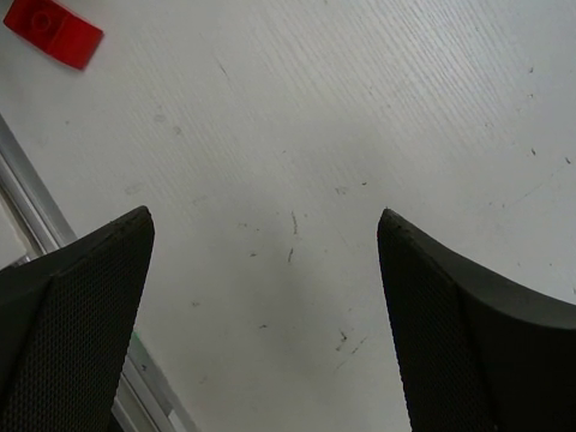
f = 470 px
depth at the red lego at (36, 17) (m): 0.308
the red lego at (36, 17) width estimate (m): 0.032
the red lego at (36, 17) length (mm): 58
